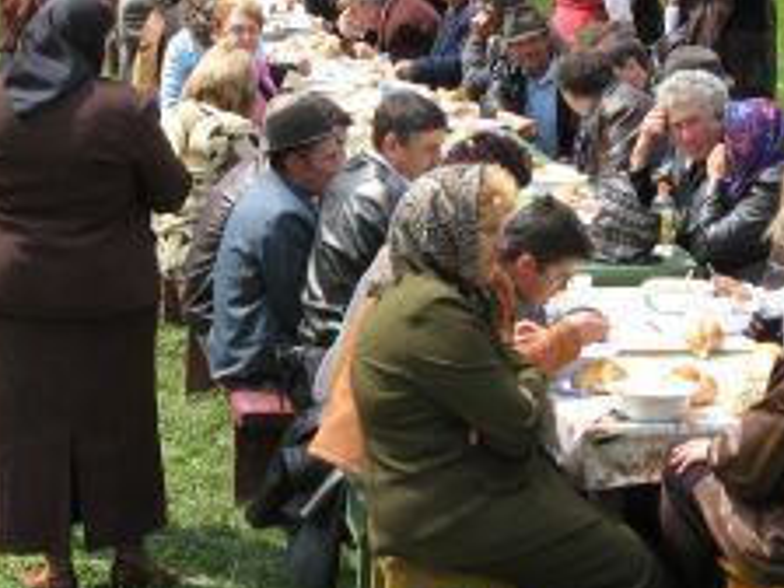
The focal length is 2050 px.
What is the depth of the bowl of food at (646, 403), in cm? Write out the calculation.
Edge pixels: (611, 398), (692, 398)
Physical size: about 21.2 cm
Size in pixels = 692 - 611 = 81 px
Distance = focal length * physical size / size in pixels = 2050 * 21.2 / 81 = 536.5 cm
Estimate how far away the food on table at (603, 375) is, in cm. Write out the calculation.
Edge pixels: (573, 375), (626, 375)
Physical size: about 14.4 cm
Size in pixels = 626 - 573 = 53 px
Distance = focal length * physical size / size in pixels = 2050 * 14.4 / 53 = 557.0 cm
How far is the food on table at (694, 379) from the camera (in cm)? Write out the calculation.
Edge pixels: (683, 361), (713, 404)
Physical size: about 14.4 cm
Size in pixels = sqrt((713 - 683)^2 + (404 - 361)^2) = 52 px
Distance = focal length * physical size / size in pixels = 2050 * 14.4 / 52 = 567.7 cm
